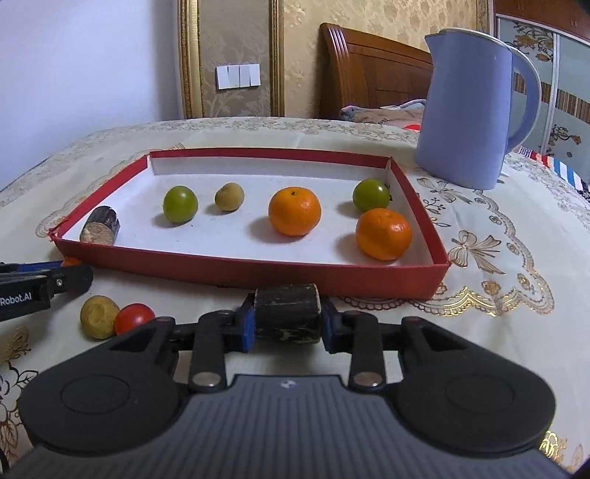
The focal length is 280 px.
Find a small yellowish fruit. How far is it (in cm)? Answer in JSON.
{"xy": [229, 196], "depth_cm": 25.2}
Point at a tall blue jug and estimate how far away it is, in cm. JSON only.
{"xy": [472, 111], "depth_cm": 28.4}
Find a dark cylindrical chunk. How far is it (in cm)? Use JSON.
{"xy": [288, 310], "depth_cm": 12.1}
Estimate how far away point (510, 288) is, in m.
0.170
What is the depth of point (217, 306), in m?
0.172
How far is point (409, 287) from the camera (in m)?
0.163
